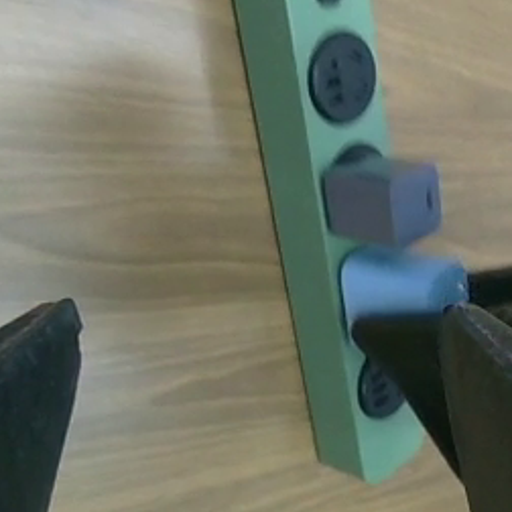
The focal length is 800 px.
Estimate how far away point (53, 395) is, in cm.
13.6
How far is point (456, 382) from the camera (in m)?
0.141
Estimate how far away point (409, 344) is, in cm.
29.2
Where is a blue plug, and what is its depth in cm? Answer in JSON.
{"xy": [405, 281], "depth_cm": 29.5}
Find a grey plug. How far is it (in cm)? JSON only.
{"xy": [382, 196], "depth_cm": 28.0}
